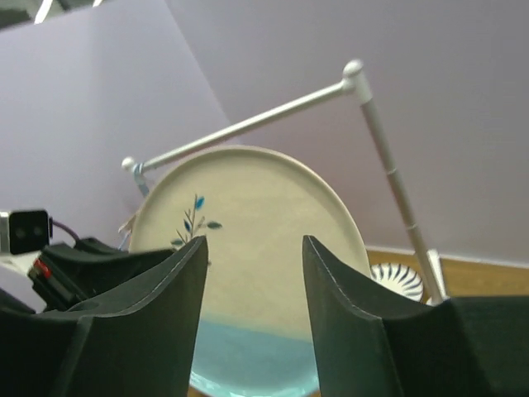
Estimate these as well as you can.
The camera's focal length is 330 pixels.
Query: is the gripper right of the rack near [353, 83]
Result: no
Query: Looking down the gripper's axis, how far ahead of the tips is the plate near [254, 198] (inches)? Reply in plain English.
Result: Only counting the approach direction, the plate near [254, 198] is forward of the fingertip plane by 3.1in.
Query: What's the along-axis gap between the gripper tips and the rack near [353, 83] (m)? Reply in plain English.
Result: The along-axis distance from the fingertips to the rack near [353, 83] works out to 0.379m.
